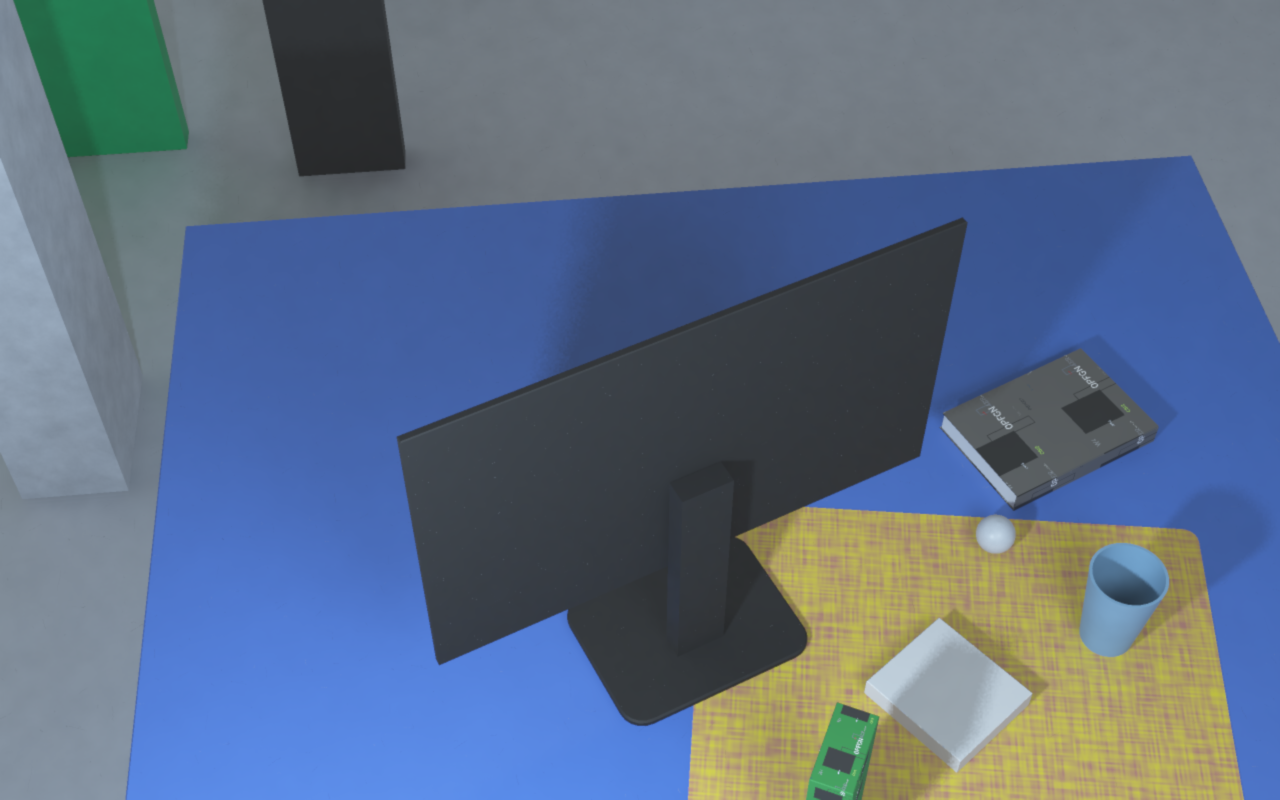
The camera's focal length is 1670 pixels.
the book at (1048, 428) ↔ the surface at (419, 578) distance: 0.74 meters
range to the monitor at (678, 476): 1.57 meters
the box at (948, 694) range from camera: 1.71 meters
